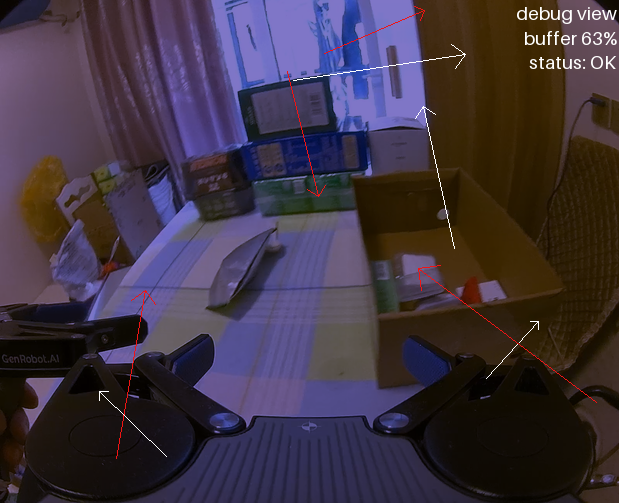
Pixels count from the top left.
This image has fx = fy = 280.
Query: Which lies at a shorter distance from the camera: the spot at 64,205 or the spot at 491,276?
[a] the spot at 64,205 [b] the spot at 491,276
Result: b
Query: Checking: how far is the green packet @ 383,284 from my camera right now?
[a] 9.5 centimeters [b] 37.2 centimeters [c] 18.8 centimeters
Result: b
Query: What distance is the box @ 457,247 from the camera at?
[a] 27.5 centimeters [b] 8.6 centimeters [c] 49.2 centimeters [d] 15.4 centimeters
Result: c
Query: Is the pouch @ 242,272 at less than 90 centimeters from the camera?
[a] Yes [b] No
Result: a
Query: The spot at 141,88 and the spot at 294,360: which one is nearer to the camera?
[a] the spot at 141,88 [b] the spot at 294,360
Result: b
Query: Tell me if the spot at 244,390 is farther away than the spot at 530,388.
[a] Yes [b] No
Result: a
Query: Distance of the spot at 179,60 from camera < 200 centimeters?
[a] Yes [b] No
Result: a
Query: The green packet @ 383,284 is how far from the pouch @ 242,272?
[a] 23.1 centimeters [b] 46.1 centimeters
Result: a
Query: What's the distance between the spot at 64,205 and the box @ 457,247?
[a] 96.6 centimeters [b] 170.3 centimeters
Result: b
